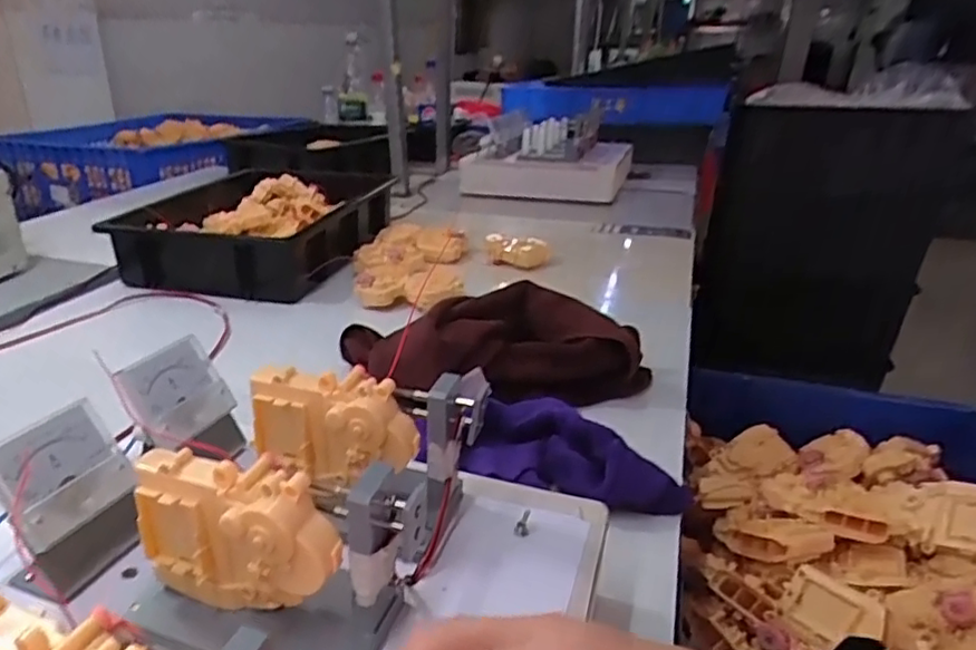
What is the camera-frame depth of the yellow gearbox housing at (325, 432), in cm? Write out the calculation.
Opposite edges: (254, 432), (419, 432)
Actual size across the line of sight ≈ 9.2 cm
Apparent size = 419 - 254 = 165 px
Focal length ≈ 680 px
Depth = focal length × actual size / apparent size = 680 × 9.2 / 165 = 37.9 cm
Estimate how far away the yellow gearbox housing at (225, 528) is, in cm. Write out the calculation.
Opposite edges: (140, 539), (342, 540)
Actual size across the line of sight ≈ 9.0 cm
Apparent size = √((342 - 140)² + (540 - 539)²) = 202 px
Depth = focal length × actual size / apparent size = 680 × 9.0 / 202 = 30.3 cm
